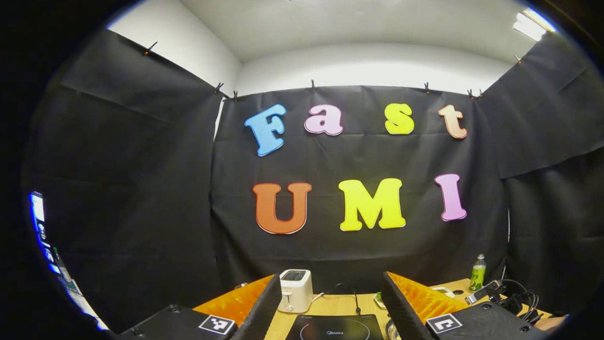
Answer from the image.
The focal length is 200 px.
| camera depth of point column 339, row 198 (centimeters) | 97.1 |
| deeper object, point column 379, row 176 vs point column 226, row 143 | point column 226, row 143 |
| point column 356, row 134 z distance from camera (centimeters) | 106.5 |
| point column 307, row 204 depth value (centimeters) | 98.5 |
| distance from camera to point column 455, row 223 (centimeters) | 76.8 |
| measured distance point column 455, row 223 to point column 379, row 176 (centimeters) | 50.8 |
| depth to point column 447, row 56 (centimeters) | 132.9 |
